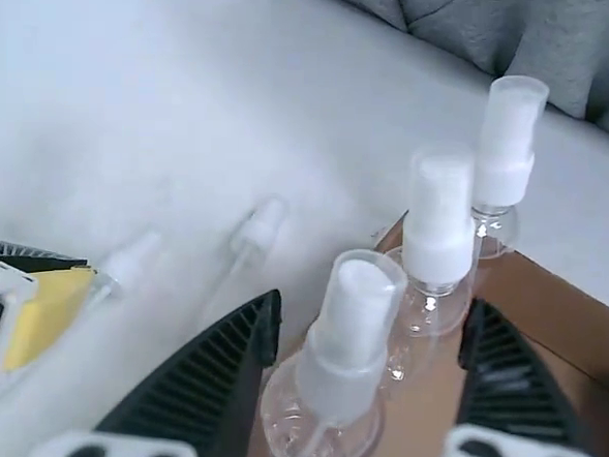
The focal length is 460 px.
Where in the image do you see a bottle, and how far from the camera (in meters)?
[330, 401], 0.131 meters

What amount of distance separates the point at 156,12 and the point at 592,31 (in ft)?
1.112

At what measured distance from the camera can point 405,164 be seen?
331mm

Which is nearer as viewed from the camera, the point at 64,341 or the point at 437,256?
the point at 437,256

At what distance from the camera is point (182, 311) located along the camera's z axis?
0.262 m

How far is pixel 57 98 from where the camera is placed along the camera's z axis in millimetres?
349

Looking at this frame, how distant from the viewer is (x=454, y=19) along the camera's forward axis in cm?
33.8

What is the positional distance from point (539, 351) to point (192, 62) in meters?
0.324

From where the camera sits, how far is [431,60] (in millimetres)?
399

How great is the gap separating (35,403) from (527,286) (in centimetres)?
25.8

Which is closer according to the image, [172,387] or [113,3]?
[172,387]

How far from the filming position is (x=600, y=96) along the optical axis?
0.316 m

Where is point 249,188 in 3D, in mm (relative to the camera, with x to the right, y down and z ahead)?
(-37, -27, 313)

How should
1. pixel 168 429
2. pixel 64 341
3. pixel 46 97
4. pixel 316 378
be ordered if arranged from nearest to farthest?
pixel 168 429, pixel 316 378, pixel 64 341, pixel 46 97

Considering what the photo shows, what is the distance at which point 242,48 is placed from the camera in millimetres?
395

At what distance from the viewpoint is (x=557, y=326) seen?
0.250 m

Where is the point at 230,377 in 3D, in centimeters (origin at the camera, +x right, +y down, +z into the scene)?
(-1.6, 3.2, 9.8)

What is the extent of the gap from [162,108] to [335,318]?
11.09 inches
